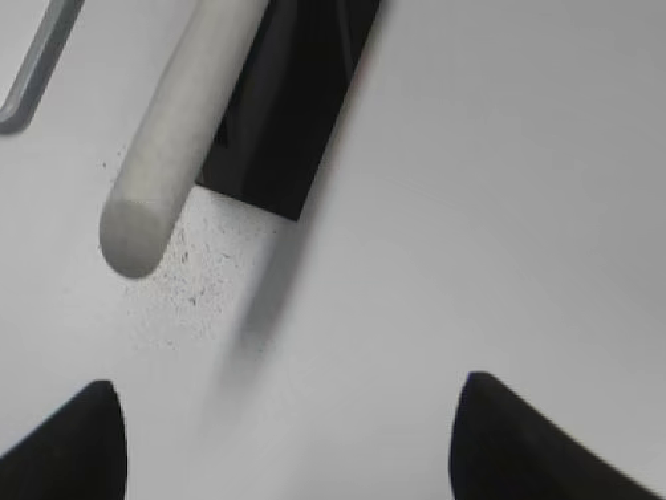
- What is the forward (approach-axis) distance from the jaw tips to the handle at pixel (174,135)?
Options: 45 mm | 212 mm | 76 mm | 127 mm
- 76 mm
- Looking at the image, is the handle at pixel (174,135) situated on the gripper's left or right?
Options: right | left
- left
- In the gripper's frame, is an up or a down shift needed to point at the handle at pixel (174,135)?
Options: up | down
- up
